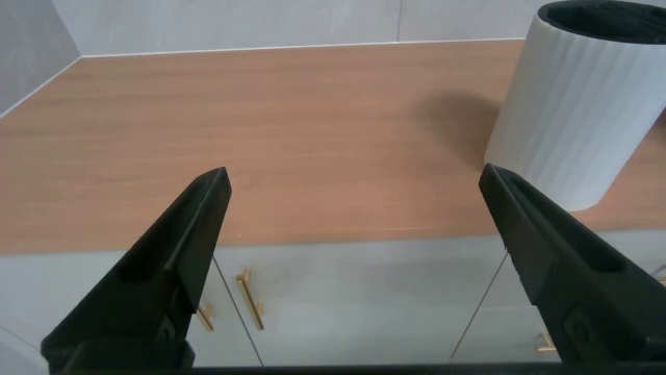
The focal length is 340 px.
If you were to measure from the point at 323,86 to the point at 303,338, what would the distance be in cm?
49.9

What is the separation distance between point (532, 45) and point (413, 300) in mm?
396

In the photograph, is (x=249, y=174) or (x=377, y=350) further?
(x=377, y=350)

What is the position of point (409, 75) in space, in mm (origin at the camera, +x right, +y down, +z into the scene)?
(167, -248, 715)

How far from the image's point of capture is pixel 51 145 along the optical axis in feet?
1.796

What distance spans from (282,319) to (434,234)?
1.064ft

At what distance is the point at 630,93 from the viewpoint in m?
0.309

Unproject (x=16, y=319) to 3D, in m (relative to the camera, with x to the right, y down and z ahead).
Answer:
(-0.514, 0.207, 0.545)

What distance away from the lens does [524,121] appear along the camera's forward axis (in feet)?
1.257

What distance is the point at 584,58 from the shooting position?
31.0 centimetres

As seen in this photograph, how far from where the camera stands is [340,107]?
61.6 centimetres

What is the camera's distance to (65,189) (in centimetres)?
47.0

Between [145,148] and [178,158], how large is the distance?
6.9cm

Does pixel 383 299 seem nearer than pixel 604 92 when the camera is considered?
No

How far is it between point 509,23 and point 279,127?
2.126 feet

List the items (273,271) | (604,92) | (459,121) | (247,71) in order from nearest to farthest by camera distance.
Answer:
1. (604,92)
2. (273,271)
3. (459,121)
4. (247,71)

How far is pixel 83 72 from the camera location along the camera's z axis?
743 mm

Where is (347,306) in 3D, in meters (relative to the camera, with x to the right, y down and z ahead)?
(0.026, 0.189, 0.558)

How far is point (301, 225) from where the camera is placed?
417mm

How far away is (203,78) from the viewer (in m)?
0.710

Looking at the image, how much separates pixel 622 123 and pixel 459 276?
0.275 meters

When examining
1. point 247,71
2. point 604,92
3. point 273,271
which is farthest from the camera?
point 247,71

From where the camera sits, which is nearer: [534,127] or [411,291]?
[534,127]
